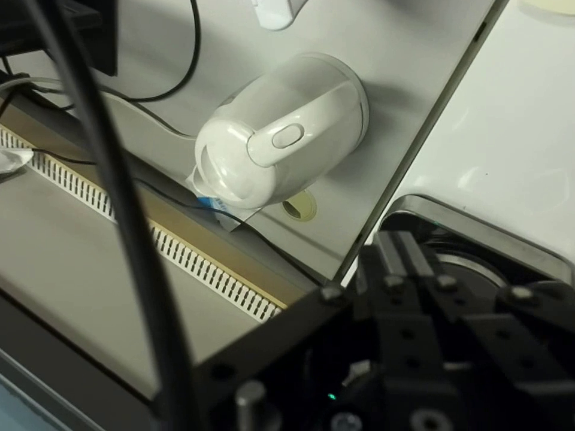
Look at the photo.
viewer distance to pixel (191, 311): 28.5 in
pixel (0, 412) depth estimate: 24.3 in
farther from lens, pixel (108, 229) or pixel (9, 272): Pixel (108, 229)
